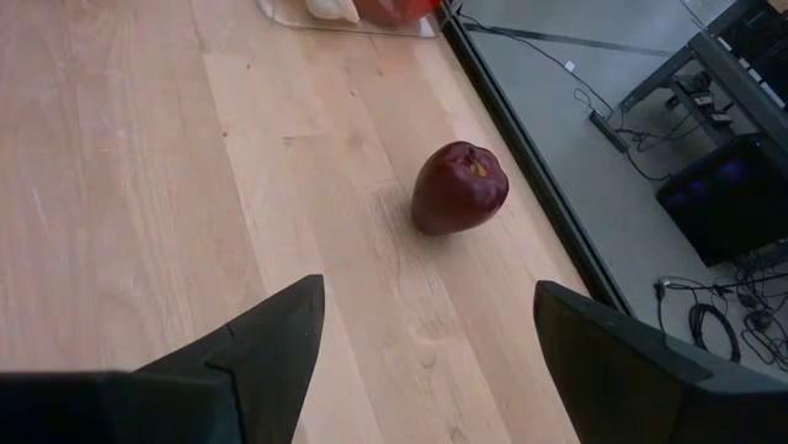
> whats the distance gripper tips -> the dark red apple at <461, 191>
197mm.
